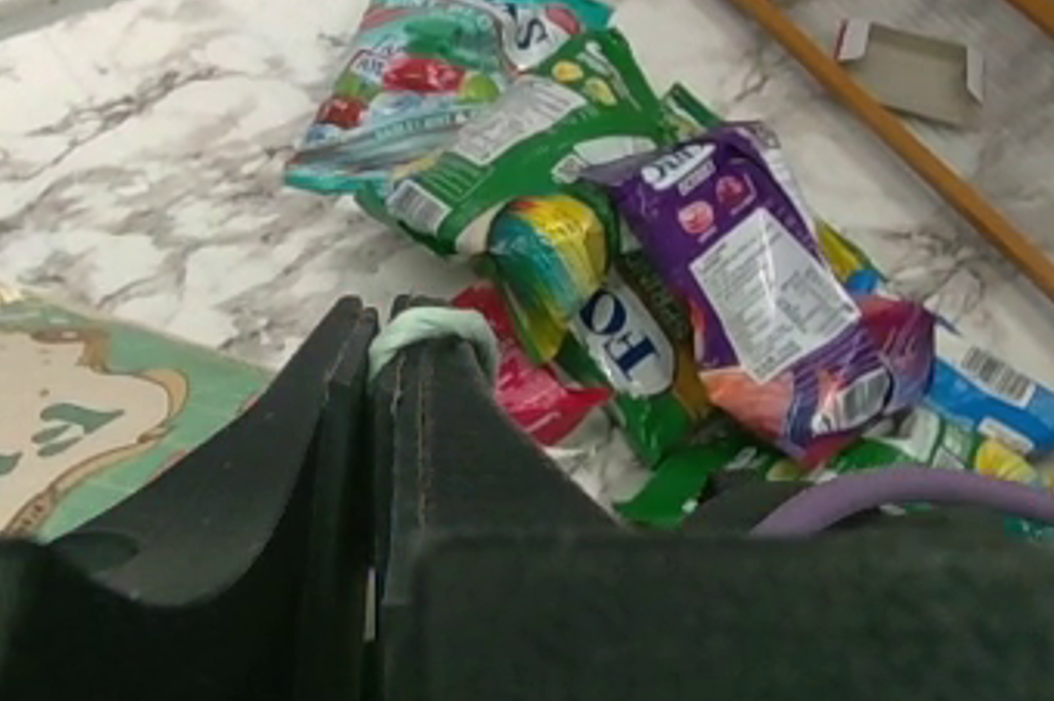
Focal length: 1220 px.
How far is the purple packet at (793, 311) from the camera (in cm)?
46.7
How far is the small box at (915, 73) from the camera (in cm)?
66.8
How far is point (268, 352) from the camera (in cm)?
52.5
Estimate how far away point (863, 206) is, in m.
0.623
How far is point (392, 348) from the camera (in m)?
0.123
